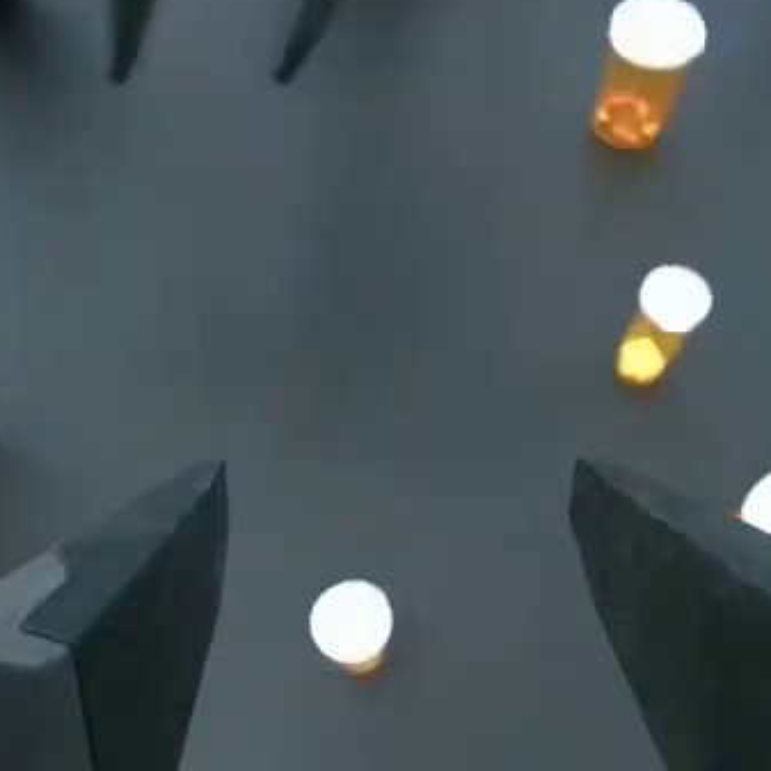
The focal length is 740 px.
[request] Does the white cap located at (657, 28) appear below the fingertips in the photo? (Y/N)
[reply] N
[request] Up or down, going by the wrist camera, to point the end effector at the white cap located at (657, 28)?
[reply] Up
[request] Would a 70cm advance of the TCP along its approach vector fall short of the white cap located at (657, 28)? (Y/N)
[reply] N
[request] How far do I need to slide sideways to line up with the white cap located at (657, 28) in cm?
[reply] 15.9cm right
